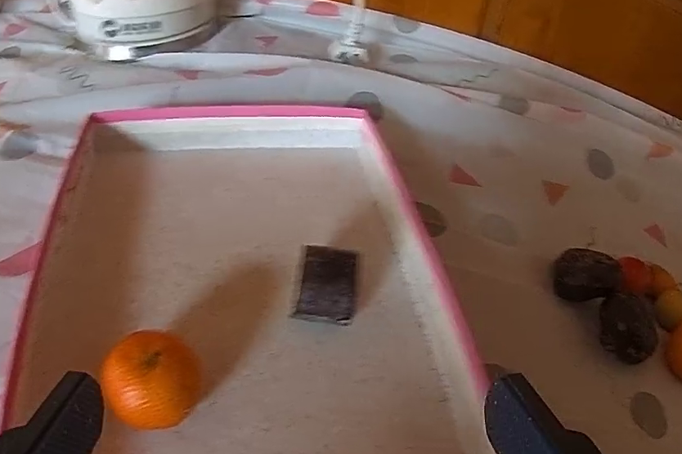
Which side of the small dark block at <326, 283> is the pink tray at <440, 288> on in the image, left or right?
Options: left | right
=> right
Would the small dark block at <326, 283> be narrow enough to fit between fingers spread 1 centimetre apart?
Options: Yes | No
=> No
